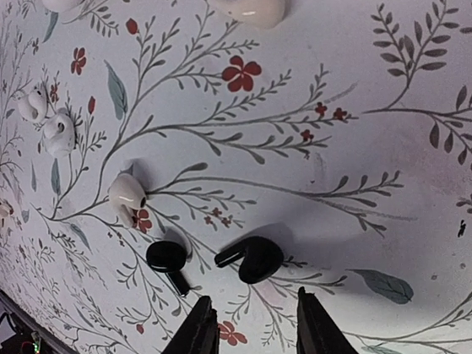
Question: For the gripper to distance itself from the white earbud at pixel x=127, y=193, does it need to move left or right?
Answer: right

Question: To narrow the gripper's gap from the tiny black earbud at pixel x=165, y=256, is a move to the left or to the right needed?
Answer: left

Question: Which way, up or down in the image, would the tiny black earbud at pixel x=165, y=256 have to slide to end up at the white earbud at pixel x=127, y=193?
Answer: up

